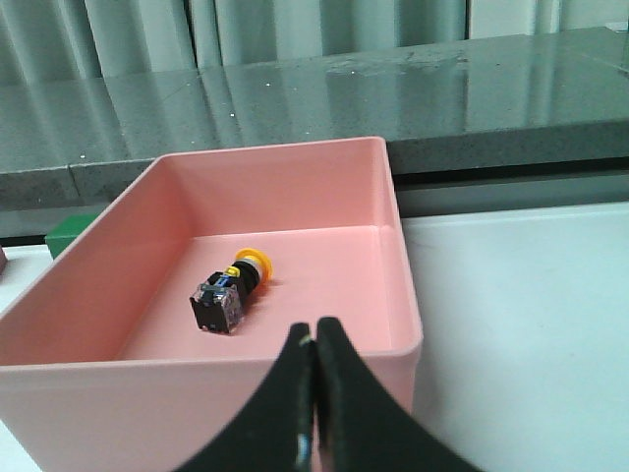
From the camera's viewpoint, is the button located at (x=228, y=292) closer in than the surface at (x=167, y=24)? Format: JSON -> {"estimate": true}
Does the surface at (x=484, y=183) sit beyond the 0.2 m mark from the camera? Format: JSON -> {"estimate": true}
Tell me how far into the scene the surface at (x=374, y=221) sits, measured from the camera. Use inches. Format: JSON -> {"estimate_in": 20.8}
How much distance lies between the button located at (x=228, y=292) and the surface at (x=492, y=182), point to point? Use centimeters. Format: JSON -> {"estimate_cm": 31.4}
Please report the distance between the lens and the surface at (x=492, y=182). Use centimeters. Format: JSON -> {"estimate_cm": 52.7}
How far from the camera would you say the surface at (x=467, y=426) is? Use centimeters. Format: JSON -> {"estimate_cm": 29.7}
